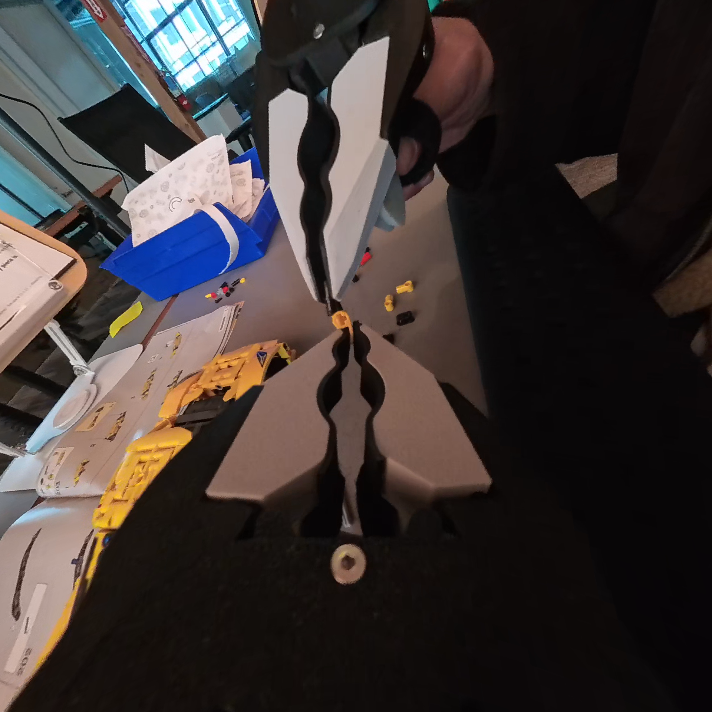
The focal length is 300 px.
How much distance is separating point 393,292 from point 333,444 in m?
0.244

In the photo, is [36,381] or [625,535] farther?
[36,381]

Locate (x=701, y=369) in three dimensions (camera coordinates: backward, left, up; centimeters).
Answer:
(-14.1, -16.3, -0.6)

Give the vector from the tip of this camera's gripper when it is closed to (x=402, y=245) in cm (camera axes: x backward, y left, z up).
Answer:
(-18.8, -5.3, 11.1)

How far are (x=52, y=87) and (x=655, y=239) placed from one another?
5.806 m

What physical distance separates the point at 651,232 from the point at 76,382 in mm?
747

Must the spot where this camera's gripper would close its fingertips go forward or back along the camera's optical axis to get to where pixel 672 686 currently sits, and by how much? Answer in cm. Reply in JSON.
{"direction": "back", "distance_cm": 5.7}

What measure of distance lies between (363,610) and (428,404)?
54mm

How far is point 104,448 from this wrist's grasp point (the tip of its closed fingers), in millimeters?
351

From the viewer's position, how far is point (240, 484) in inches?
2.59

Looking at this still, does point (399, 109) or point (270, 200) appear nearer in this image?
point (399, 109)

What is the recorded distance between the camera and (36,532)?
0.287 m

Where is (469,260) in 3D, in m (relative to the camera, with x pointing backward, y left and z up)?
(-0.258, -0.098, 0.082)

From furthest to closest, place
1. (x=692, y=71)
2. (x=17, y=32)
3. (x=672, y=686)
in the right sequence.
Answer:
(x=17, y=32) > (x=692, y=71) > (x=672, y=686)

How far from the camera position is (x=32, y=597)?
0.818 feet

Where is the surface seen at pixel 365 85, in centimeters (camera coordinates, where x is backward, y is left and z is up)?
(-11.9, -0.4, 10.8)

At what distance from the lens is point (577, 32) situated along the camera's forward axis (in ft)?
0.543

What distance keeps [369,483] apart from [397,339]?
121 mm

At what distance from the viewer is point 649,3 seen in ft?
0.531

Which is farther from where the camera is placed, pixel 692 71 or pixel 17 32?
pixel 17 32

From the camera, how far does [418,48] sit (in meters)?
0.110

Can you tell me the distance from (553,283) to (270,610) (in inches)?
9.18

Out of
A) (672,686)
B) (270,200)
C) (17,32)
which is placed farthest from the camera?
(17,32)

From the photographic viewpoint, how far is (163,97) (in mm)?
3297

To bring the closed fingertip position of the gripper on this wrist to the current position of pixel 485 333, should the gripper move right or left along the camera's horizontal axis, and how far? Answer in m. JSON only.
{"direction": "right", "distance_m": 0.091}

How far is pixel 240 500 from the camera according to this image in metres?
0.063

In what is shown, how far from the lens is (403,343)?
0.255 m
